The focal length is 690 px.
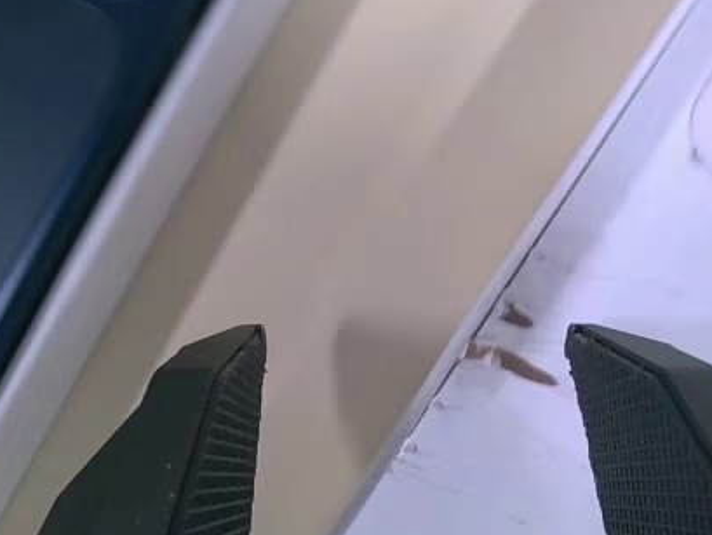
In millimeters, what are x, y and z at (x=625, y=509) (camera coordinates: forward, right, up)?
(82, 33, -30)

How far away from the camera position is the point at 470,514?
116 mm

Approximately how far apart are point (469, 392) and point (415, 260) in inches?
0.98

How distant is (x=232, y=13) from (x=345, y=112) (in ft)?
0.086

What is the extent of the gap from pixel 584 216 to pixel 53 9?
0.093m

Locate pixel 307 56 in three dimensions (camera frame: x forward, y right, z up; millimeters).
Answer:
(127, -9, 38)

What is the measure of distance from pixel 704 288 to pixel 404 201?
5.5 centimetres

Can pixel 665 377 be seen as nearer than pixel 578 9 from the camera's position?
Yes

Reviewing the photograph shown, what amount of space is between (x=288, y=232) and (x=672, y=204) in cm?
6.8

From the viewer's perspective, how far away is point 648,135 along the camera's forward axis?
12.3 cm

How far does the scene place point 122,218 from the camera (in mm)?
109

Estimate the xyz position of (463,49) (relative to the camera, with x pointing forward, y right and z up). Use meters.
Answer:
(0.127, 0.020, 0.040)

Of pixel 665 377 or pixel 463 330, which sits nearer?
pixel 665 377

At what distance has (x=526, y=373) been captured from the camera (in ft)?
0.391

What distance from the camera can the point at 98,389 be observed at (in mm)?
117

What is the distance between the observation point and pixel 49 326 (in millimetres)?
103

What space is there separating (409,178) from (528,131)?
0.023m

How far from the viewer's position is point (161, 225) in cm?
12.1

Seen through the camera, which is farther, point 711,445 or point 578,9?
point 578,9

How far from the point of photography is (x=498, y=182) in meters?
0.123

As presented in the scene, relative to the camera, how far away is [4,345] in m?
0.102
